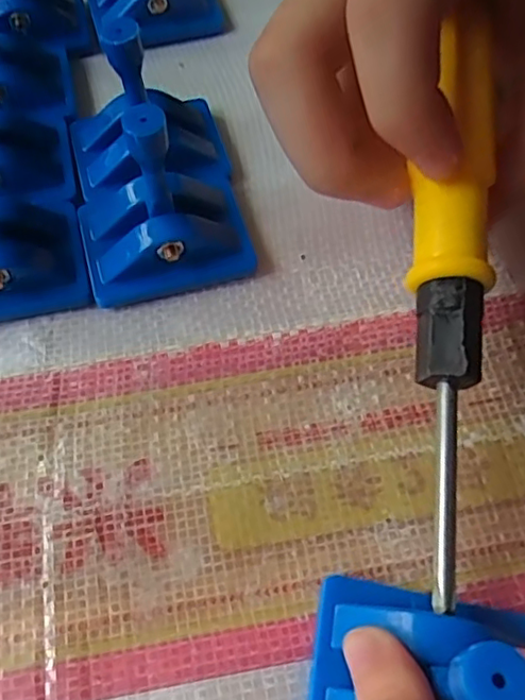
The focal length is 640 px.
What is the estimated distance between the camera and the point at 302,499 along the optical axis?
14.3 cm

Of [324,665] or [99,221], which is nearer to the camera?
[324,665]

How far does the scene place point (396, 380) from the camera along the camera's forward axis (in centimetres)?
16.1

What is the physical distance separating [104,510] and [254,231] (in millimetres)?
88

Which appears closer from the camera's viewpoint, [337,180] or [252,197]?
[337,180]

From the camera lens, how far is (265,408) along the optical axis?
155 mm

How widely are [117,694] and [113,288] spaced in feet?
0.31

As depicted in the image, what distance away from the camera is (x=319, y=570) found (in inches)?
5.40

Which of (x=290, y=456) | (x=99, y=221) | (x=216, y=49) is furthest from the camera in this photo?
(x=216, y=49)

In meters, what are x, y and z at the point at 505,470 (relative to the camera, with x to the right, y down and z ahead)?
(0.054, 0.027, 0.150)

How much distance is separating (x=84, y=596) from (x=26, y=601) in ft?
0.04

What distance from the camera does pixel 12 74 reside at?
188 mm

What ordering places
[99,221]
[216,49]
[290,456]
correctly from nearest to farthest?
[290,456] < [99,221] < [216,49]

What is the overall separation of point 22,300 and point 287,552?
3.53 inches

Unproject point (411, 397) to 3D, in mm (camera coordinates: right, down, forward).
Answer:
(36, 12, 159)

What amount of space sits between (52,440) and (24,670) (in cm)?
4.9

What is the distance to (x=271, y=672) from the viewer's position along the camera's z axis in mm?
127

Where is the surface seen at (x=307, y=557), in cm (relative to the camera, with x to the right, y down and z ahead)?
(0.9, 4.4, 13.8)

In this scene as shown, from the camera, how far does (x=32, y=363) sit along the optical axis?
0.508 ft

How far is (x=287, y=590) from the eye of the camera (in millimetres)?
135

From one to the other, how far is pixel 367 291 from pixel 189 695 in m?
0.11

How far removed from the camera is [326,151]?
139 mm
